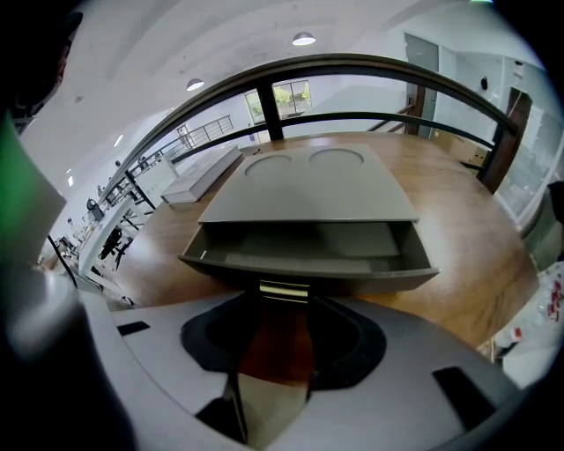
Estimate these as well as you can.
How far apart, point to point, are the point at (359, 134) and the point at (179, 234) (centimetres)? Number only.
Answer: 60.4
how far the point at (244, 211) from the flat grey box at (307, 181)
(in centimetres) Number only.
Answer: 8.4
